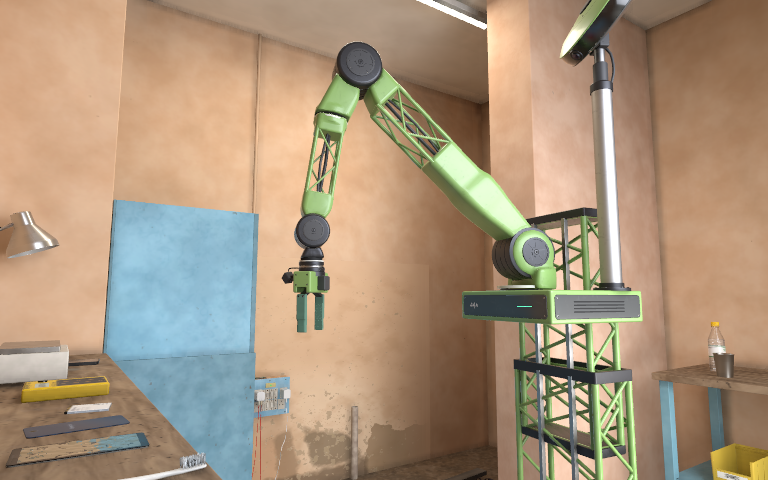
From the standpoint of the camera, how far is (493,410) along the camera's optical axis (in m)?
3.54

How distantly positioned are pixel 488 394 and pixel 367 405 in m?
1.05

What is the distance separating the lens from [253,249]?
6.605 feet

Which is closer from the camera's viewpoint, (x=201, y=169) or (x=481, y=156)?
(x=201, y=169)

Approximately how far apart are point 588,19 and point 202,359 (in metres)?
1.70

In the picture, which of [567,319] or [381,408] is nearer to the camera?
[567,319]

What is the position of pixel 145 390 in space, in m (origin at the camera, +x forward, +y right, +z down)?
(1.724, -0.848, 0.535)

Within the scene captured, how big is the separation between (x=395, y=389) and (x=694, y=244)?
1907 millimetres

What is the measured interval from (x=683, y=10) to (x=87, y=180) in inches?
116.79

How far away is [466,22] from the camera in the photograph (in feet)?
8.90

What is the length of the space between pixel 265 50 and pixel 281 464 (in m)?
2.37

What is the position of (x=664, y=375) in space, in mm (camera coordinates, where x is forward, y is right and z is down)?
(2071, 1198, 579)

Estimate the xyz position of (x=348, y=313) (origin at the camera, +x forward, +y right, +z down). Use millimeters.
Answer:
(3005, -220, 455)

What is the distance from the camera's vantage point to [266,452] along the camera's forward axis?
263.8 centimetres

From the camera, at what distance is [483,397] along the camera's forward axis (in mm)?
3571

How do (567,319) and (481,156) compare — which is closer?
(567,319)

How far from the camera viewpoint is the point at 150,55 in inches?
98.44

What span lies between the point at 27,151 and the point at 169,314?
713 mm

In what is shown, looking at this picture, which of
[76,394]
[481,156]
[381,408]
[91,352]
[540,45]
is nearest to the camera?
[76,394]

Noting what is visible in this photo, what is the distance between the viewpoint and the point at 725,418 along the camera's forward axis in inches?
91.74

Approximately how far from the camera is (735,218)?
2.35m

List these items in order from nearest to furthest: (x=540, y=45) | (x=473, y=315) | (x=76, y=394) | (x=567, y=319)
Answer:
(x=76, y=394), (x=567, y=319), (x=473, y=315), (x=540, y=45)

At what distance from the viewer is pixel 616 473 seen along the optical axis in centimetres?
222.2
